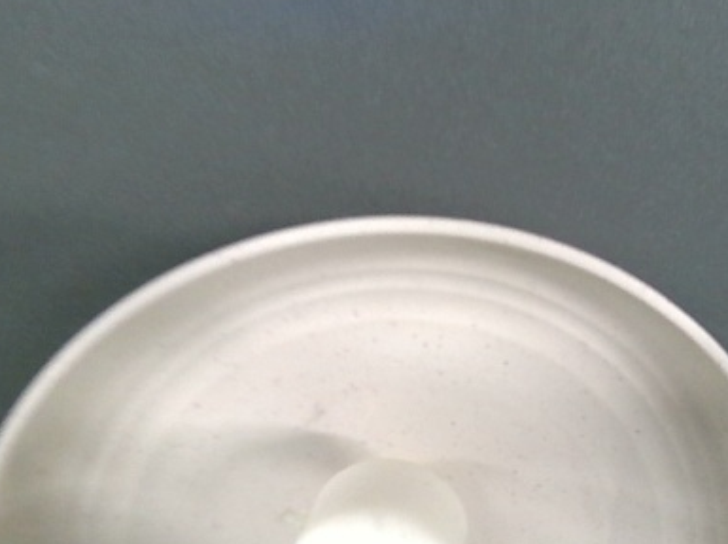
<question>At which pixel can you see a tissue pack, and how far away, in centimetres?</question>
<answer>This photo doesn't show any tissue pack.</answer>
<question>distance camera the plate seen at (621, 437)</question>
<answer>17 cm</answer>
